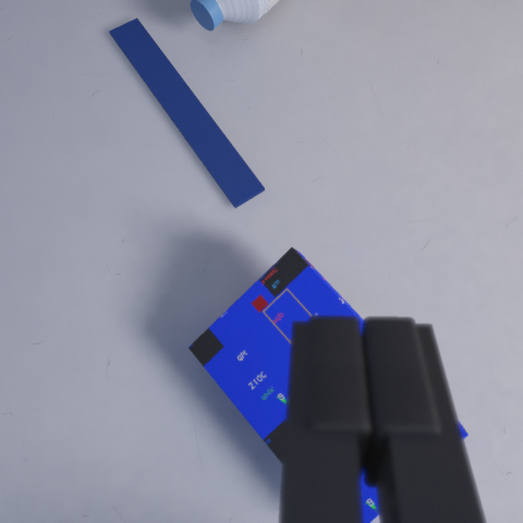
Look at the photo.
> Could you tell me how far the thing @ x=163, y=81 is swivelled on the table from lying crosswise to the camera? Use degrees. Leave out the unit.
56
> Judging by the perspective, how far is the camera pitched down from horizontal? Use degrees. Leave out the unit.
72
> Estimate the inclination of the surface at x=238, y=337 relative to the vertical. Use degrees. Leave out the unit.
73
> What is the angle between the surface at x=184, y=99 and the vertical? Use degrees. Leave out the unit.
90
